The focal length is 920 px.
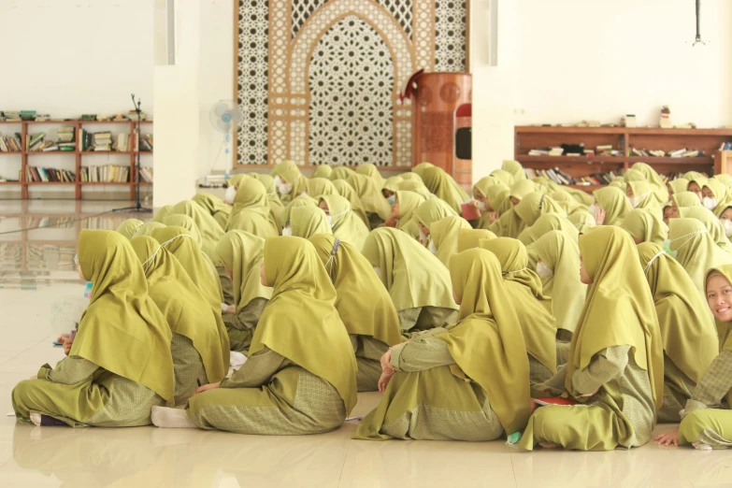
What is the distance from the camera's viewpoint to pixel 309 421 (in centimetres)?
341

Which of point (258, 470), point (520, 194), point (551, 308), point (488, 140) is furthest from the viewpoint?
point (488, 140)

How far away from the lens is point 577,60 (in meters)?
12.3

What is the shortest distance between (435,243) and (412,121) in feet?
21.9

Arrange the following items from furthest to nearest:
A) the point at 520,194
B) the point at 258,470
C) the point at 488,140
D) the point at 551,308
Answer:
the point at 488,140, the point at 520,194, the point at 551,308, the point at 258,470

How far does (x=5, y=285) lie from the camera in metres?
6.66

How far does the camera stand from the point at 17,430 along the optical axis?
3.44 m

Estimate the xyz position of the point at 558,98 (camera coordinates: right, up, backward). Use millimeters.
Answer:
(2554, 1928, -12258)

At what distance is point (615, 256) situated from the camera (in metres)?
3.34

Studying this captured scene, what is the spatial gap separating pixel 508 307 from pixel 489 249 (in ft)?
2.25

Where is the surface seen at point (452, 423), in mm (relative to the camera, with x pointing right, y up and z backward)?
(310, -648, -3330)

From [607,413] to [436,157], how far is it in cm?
794

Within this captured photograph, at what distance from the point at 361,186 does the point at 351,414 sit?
480 cm

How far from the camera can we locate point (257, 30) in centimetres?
1208

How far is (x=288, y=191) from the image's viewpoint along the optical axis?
8.89m

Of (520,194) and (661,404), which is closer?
(661,404)

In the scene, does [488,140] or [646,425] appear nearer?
[646,425]

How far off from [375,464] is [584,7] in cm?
1033

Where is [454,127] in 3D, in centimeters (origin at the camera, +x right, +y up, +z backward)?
(106, 139, -1105)

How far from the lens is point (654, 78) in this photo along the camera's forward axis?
12328 mm

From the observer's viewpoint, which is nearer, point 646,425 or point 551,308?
point 646,425

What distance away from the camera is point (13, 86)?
45.6ft

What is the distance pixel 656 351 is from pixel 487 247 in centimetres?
93
